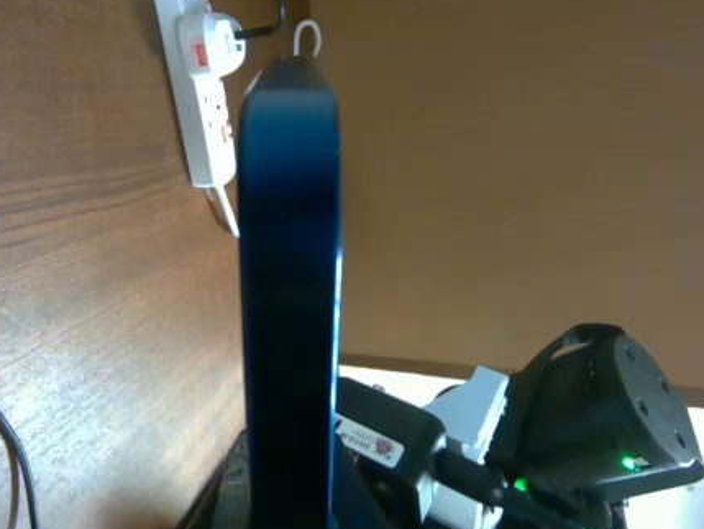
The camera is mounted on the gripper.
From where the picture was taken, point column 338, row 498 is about 0.070 m away.
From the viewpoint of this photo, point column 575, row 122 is 0.829 m away.
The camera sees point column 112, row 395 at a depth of 0.387 m.
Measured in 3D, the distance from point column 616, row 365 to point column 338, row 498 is 0.197 m.
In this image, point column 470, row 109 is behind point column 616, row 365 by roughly 0.623 m.
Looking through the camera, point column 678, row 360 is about 0.898 m away.
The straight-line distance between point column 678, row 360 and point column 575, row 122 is 0.415 m.
